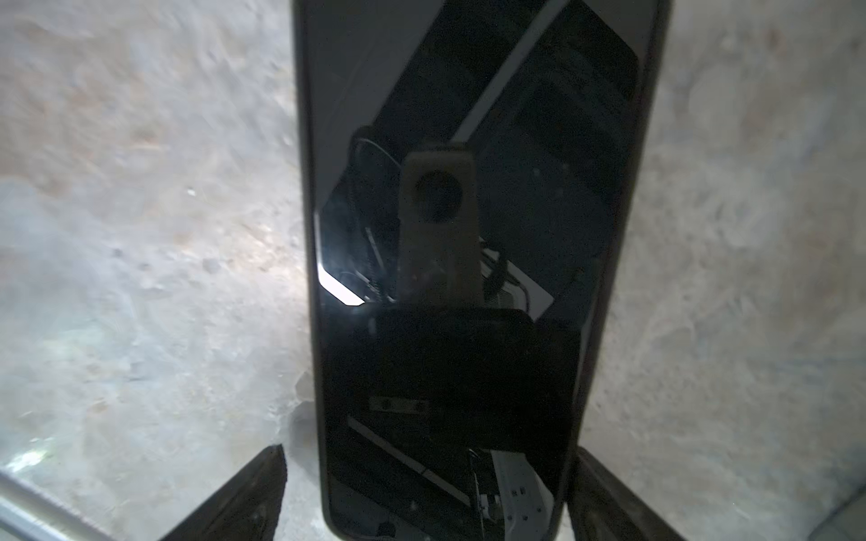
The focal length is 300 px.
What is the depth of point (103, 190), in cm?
8.4
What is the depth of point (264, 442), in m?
0.102
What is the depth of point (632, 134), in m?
0.073
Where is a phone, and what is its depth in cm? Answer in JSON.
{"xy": [473, 109], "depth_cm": 7.3}
